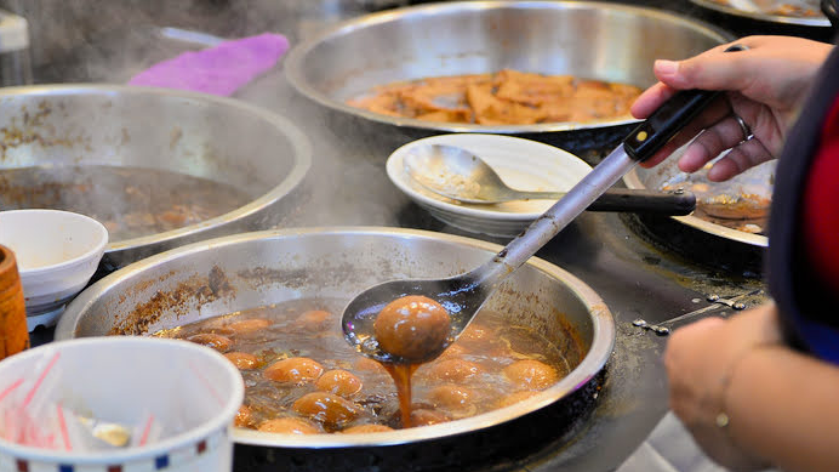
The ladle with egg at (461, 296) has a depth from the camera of 96.3 centimetres.
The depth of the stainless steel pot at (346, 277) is 107.0 centimetres.
